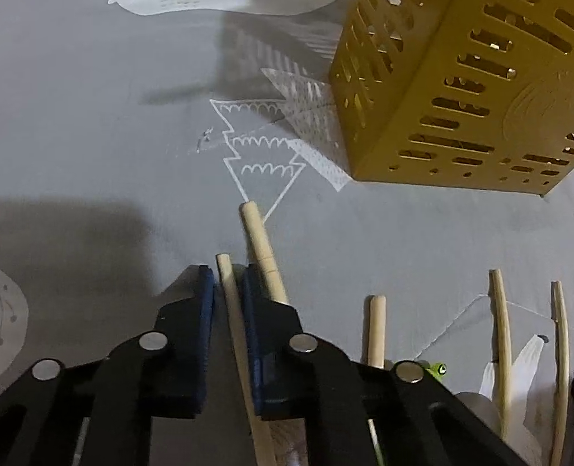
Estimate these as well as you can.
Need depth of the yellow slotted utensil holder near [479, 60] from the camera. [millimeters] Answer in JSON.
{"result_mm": 93}
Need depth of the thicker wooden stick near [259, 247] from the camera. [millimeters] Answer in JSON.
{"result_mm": 129}
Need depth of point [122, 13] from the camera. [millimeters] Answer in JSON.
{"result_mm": 170}
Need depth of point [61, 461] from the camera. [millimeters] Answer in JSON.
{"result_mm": 46}
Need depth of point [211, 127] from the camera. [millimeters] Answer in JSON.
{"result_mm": 148}
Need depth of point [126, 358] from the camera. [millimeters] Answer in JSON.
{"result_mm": 69}
